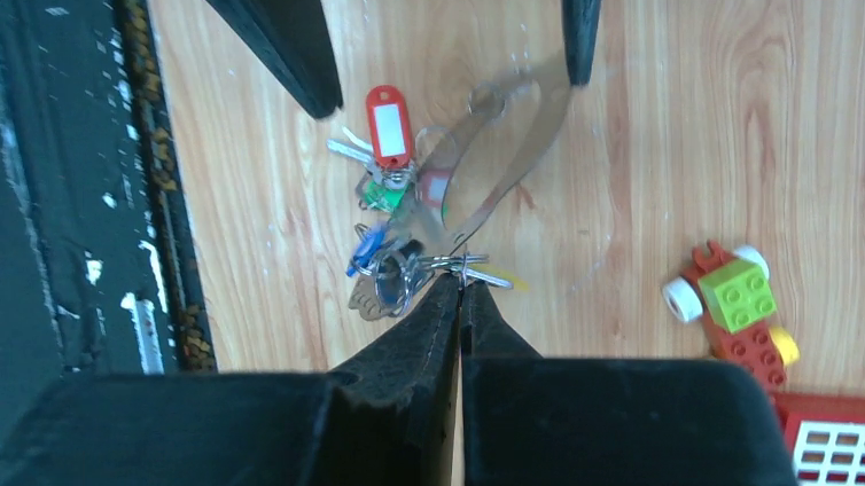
Depth of the red tag at pixel (383,101) from the viewer? ~0.284 m
The red tag at pixel (383,101) less wide than 0.041 m? yes
how long the red tag at pixel (383,101) in real life ~0.050 m
